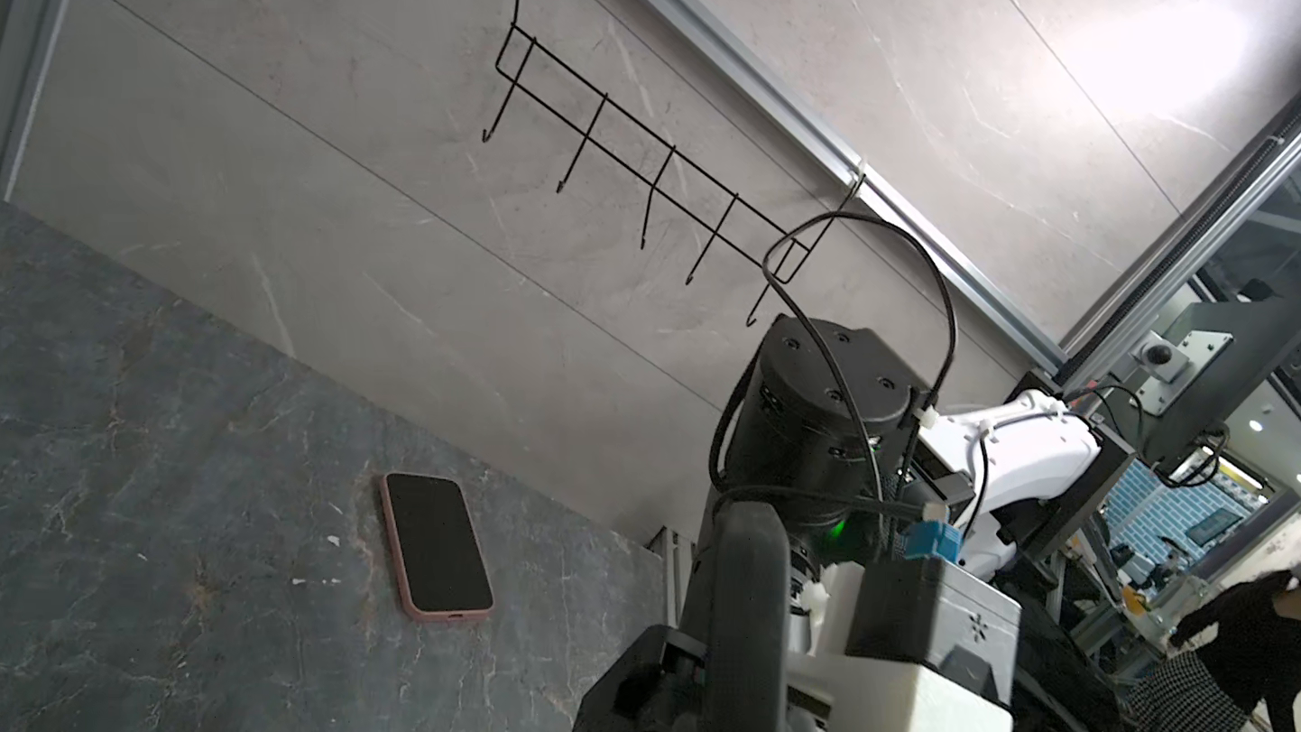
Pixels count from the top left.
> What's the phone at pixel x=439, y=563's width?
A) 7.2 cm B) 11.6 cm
A
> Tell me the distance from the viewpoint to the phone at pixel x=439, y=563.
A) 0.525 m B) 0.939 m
A
